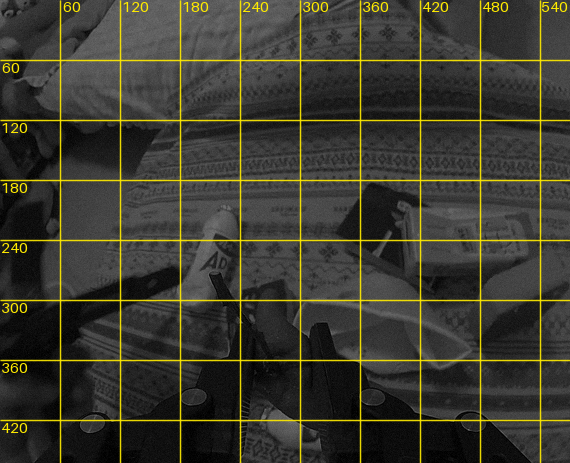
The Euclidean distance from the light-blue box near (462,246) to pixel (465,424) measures 21.1 cm.
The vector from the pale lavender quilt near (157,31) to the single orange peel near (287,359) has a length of 75.0 cm.
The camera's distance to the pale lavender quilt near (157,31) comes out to 60.0 cm.
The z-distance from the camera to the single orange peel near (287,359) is 9.3 cm.
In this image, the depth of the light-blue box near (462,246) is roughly 23.6 cm.
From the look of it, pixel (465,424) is 5.3 cm from the camera.
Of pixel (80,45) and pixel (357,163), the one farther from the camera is pixel (80,45).
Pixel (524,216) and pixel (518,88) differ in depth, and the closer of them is pixel (524,216).
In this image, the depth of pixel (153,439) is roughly 5.0 cm.
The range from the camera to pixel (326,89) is 36.0 cm.
